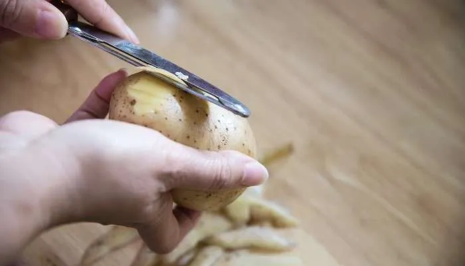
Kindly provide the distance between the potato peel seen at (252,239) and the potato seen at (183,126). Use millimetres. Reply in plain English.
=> A string stretched from the potato peel seen at (252,239) to the potato seen at (183,126) would measure 135 mm.
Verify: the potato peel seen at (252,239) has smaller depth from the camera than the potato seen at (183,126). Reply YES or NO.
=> NO
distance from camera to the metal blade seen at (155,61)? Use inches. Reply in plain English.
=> Along the camera's viewing axis, the metal blade seen at (155,61) is 17.0 in out.
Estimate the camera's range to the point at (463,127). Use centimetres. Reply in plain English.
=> The point at (463,127) is at a depth of 59.5 cm.
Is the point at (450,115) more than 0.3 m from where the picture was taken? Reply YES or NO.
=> YES
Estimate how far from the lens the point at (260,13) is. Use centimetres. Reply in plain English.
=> The distance between the lens and the point at (260,13) is 63.5 cm.
